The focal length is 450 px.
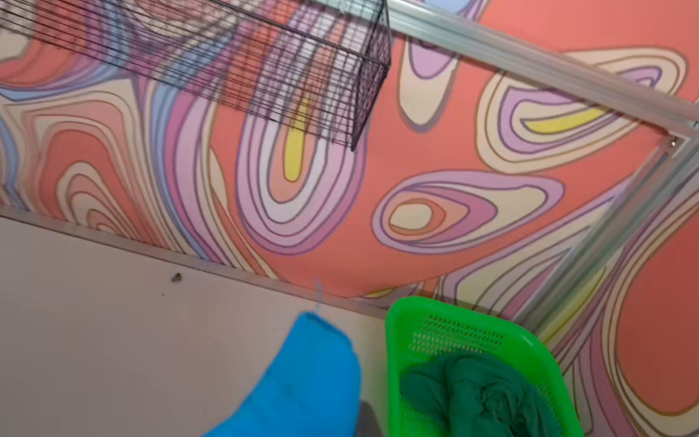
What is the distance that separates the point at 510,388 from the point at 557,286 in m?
0.180

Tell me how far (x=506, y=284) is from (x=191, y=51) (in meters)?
0.585

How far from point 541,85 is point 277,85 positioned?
33.2cm

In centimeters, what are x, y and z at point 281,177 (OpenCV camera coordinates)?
(-10.2, -5.8, 65.0)

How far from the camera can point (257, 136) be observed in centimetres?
61.2

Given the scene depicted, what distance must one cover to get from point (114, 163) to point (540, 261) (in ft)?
2.189

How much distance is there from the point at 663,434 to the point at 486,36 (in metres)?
0.465

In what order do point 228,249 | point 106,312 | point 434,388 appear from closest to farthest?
point 106,312, point 434,388, point 228,249

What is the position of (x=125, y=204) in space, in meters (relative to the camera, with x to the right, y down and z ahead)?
(-0.353, -0.022, 0.686)

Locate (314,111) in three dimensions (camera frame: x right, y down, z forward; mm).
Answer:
(-49, -136, 586)

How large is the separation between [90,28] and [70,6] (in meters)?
0.031

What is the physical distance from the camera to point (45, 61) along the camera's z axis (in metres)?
0.552

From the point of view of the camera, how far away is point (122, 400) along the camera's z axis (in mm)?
537

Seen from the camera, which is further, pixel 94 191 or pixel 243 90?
pixel 94 191

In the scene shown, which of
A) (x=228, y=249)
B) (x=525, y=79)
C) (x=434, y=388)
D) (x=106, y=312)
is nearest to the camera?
(x=525, y=79)

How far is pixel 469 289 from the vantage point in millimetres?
764

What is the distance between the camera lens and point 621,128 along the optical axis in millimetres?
574

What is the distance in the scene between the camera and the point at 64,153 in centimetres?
63.4

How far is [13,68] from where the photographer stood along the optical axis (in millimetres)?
559

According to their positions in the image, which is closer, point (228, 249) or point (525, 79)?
point (525, 79)

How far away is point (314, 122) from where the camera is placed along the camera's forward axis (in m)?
0.595

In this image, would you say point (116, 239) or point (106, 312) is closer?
point (106, 312)

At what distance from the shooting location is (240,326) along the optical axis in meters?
0.656
